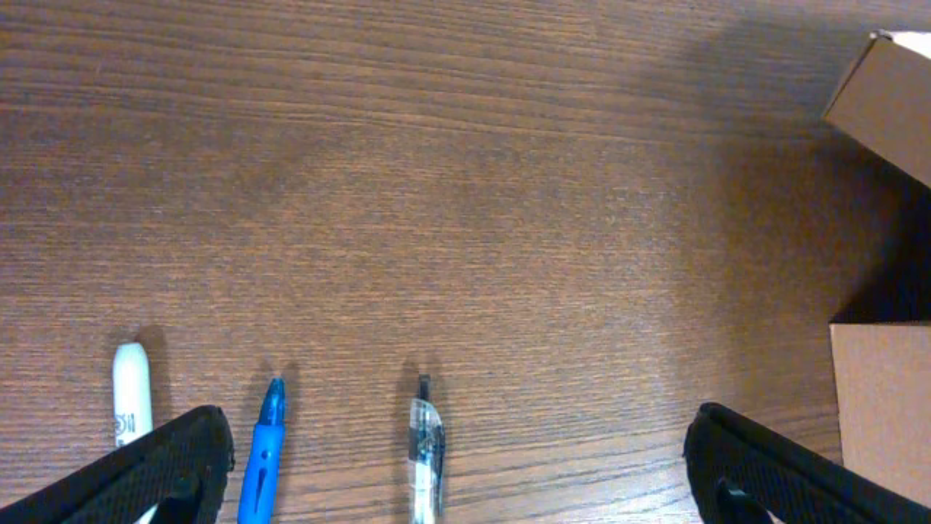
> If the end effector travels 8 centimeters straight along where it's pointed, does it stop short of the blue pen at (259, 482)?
no
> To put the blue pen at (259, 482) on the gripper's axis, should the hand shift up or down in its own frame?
down
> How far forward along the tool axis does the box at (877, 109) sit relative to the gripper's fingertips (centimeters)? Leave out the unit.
14.8
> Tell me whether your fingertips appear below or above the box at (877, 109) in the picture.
below
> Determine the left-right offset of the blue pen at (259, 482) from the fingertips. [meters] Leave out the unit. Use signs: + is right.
-0.075
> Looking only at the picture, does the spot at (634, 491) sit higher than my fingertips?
no
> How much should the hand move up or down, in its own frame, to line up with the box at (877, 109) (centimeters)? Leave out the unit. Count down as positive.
-4.2
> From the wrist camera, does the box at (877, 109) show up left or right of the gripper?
right
